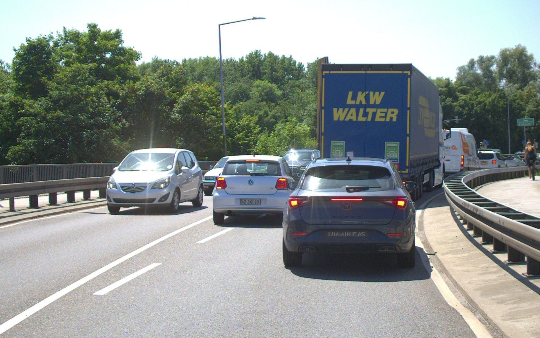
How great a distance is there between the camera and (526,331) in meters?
8.07

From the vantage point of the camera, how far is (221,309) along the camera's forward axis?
9.34 m

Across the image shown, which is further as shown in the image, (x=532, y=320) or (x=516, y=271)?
(x=516, y=271)

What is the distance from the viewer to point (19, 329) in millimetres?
8306

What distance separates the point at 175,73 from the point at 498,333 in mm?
48288

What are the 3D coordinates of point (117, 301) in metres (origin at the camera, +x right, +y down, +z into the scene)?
(-1.55, 1.40, 9.96)

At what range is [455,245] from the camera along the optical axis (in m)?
15.2

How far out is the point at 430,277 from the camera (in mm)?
11872

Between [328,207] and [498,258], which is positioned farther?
[498,258]

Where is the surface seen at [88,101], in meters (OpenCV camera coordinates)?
(-9.28, -3.27, 49.78)

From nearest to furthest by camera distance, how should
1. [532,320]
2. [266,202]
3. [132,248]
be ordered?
[532,320] < [132,248] < [266,202]

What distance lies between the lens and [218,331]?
835 cm

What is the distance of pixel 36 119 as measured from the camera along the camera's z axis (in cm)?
4851

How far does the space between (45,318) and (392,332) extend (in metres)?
3.20

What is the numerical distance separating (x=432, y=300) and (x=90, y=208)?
1595 cm

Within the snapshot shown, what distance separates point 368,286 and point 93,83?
4041 cm

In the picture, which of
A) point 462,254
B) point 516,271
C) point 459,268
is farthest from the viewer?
point 462,254

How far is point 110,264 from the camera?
1324 centimetres

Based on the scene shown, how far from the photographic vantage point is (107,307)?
9769 millimetres

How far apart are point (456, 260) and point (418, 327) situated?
185 inches

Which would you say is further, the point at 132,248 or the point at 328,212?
the point at 132,248

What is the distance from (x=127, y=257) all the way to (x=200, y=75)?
43.8 m

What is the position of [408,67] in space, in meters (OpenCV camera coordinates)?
(3.94, -2.74, 27.04)
